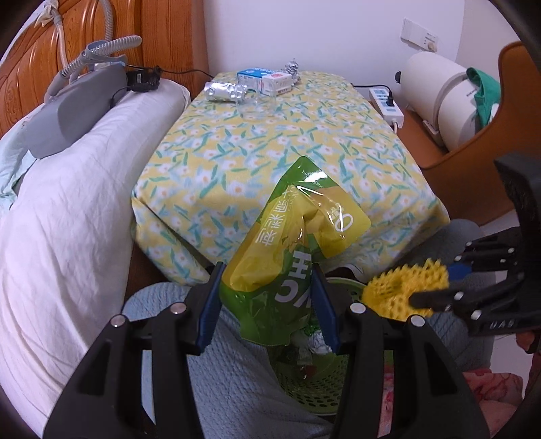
Input: How far does the green basket at (x=324, y=381) lie from the point of view of this shot? A rough figure will do. Answer in a sentence.
Output: The green basket at (x=324, y=381) is at a depth of 41 cm.
Input: How far from the camera would you say the surface at (x=162, y=215) is? A rough figure will do. Answer in a sentence.
Output: The surface at (x=162, y=215) is at a depth of 24 cm.
Input: how about the surface at (x=375, y=201), is it farther than 9 cm from the camera
Output: yes
Input: In this picture, how far from the camera is the pouch at (x=290, y=250)? A rough figure will do. Answer in a sentence.
Output: As far as I can tell, the pouch at (x=290, y=250) is 11 cm from the camera.
